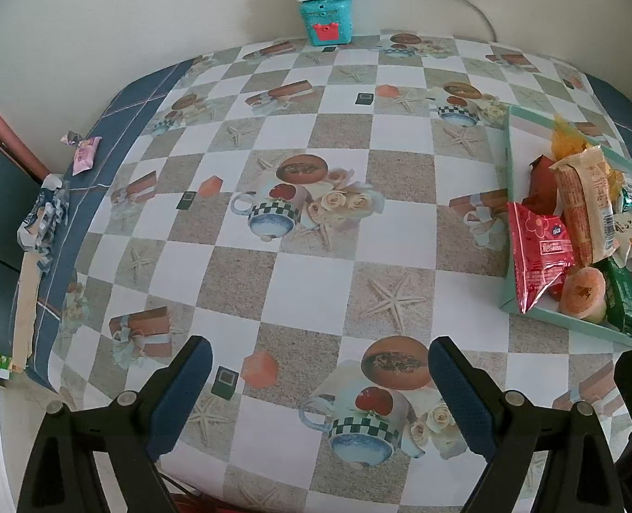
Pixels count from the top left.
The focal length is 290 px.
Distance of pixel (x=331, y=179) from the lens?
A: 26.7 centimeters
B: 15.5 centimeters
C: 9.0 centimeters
A
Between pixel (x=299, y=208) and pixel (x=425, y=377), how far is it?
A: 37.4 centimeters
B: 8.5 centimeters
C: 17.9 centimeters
C
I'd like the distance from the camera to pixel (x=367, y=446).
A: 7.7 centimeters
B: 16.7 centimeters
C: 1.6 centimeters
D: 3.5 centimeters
B
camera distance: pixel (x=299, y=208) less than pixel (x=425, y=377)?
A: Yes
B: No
B
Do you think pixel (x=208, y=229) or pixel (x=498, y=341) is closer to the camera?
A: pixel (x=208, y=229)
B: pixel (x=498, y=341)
B
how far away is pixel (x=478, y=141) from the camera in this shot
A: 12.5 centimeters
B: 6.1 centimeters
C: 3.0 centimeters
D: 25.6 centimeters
D
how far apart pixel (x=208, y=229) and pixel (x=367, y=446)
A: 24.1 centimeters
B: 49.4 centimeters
A
